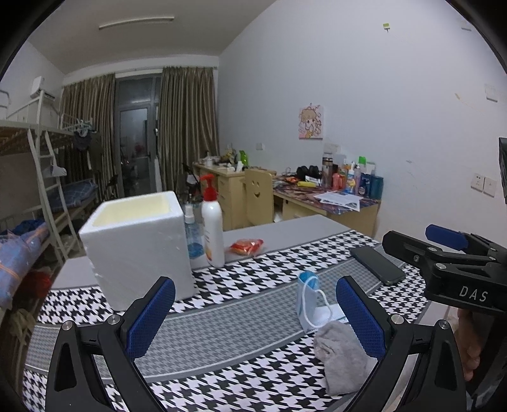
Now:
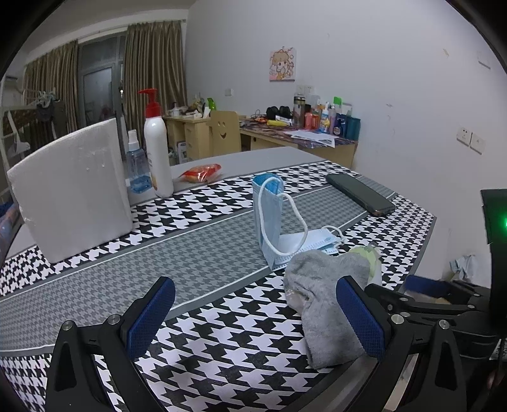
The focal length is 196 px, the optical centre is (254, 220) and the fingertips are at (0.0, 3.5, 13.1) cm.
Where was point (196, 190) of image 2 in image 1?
[244, 263]
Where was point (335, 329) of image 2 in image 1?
[345, 371]
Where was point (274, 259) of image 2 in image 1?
[308, 326]
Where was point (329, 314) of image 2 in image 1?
[342, 362]
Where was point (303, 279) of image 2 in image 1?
[327, 341]
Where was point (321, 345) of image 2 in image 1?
[335, 380]
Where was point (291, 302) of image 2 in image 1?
[318, 355]
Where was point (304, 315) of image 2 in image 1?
[326, 363]
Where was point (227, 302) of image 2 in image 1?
[274, 354]
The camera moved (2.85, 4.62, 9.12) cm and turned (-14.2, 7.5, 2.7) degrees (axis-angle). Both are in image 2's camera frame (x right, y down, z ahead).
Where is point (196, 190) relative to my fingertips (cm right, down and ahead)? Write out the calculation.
Same point in image 1: (244, 263)
Lens distortion: too large to triangulate
Depth by eye ≈ 35.3 cm
Right of the camera ≈ -11.0 cm
Down from the camera ≈ -5.7 cm
Offset = (right, down, depth) - fingertips = (-11.0, -5.7, 35.3) - (0.0, 3.5, 13.1) = (-11.0, -9.2, 22.2) cm
Between the fingers? no
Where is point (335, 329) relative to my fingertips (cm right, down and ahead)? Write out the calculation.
Same point in image 1: (345, 371)
Lens distortion: too large to triangulate
Depth by eye ≈ 12.3 cm
Right of the camera ≈ 6.1 cm
Down from the camera ≈ 8.2 cm
Offset = (right, down, depth) - fingertips = (6.1, 8.2, 12.3) - (0.0, 3.5, 13.1) = (6.1, 4.7, -0.8) cm
Between the fingers? no
